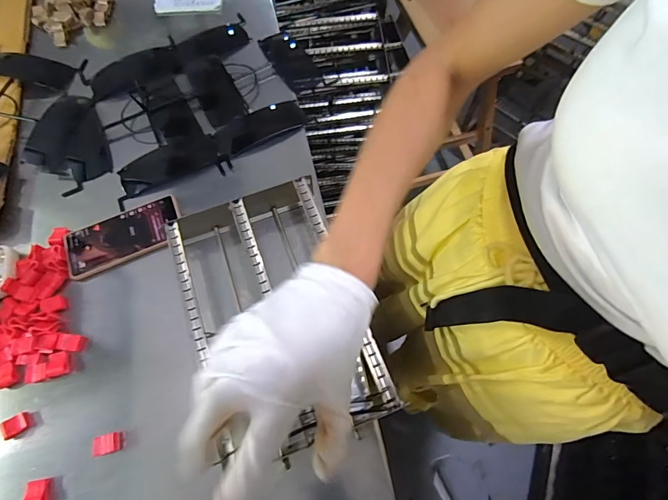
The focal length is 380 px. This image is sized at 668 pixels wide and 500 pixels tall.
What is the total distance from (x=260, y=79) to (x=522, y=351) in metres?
0.596

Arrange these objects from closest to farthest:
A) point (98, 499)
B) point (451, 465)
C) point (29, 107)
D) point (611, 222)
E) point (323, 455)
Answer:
point (611, 222), point (323, 455), point (98, 499), point (29, 107), point (451, 465)

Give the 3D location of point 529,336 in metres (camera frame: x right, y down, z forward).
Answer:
(0.174, 0.077, 0.346)

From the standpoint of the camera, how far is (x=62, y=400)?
0.470 m

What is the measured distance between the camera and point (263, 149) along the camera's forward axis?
608 millimetres

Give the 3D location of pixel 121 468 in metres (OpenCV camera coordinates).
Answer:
(-0.245, 0.252, 0.441)

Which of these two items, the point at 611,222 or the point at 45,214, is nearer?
the point at 611,222

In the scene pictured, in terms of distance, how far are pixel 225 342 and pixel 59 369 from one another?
363 mm

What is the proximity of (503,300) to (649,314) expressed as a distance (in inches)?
5.67

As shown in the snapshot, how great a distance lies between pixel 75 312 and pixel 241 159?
31.4cm

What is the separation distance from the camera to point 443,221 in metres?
0.445

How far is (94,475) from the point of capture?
437mm

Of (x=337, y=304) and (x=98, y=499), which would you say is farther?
(x=98, y=499)

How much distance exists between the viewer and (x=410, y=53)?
1.091 meters

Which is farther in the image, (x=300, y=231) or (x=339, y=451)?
(x=300, y=231)

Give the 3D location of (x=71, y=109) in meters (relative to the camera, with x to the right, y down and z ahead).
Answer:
(-0.472, -0.253, 0.681)

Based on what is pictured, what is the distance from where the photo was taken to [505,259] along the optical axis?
0.349 metres

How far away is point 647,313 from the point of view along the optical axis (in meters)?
0.198

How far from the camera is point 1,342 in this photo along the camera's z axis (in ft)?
1.579

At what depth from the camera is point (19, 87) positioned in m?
0.658

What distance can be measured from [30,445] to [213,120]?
1.845 feet

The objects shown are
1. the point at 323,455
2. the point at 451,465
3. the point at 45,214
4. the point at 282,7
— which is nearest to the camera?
the point at 323,455

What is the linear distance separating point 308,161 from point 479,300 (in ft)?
1.212
